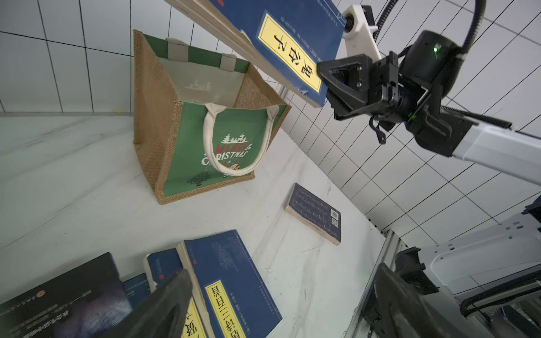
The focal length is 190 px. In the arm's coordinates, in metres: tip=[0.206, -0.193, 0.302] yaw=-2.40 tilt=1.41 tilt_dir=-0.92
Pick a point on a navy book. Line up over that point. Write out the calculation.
Navy book: pixel (292, 34)
Going straight down, the gripper lands: below the image
Error right in the image: about -0.025 m
Error up in the image: about 0.203 m
Image right, in the arm's axes = (cos(yaw), sin(yaw)) = (cos(-2.40), sin(-2.40)) = (-0.737, -0.675)
Image up, in the arm's axes = (-sin(yaw), cos(yaw)) = (0.675, -0.737)
Move = error right * image right + error up * image up = -0.025 * (-0.737, -0.675) + 0.203 * (0.675, -0.737) = (0.155, -0.133) m
Target = tip + move = (0.206, -0.193) + (0.155, -0.133) = (0.361, -0.326) m
Length of the move = sqrt(0.155^2 + (-0.133)^2) = 0.204 m
Lined up before the move (within 0.02 m)? 0.204 >= 0.02, so no
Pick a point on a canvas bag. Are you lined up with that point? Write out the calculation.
Canvas bag: pixel (182, 146)
Going straight down, the gripper lands: below the image
Error right in the image: about -0.114 m
Error up in the image: about 0.232 m
Image right, in the arm's axes = (cos(yaw), sin(yaw)) = (cos(-2.40), sin(-2.40)) = (-0.737, -0.675)
Image up, in the arm's axes = (-sin(yaw), cos(yaw)) = (0.675, -0.737)
Move = error right * image right + error up * image up = -0.114 * (-0.737, -0.675) + 0.232 * (0.675, -0.737) = (0.241, -0.094) m
Target = tip + move = (0.206, -0.193) + (0.241, -0.094) = (0.447, -0.287) m
Length of the move = sqrt(0.241^2 + (-0.094)^2) = 0.259 m
Lined up (within 0.02 m)? 0.259 >= 0.02, so no
